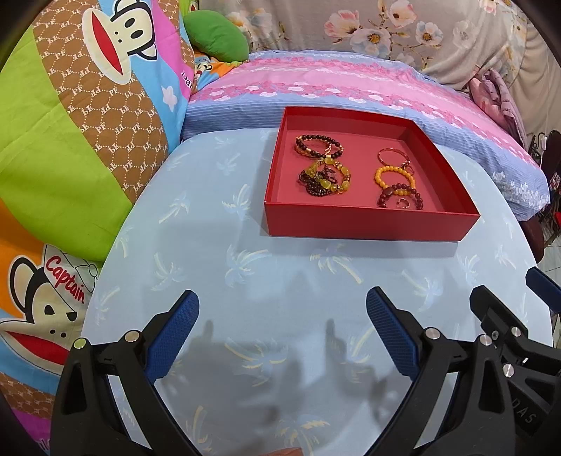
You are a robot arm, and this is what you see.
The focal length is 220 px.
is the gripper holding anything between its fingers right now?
No, there's nothing between the fingers.
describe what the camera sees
Black gripper fingers with blue pads are over a pale blue table holding an open red box of bracelets, with a bed behind it and a colorful cartoon-print item on the left.
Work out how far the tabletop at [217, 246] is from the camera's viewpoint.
Roughly 8.7 inches
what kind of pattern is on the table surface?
faint pale floral or leaf print
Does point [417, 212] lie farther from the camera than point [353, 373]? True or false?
True
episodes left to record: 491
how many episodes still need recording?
There are 491 episodes left to record.
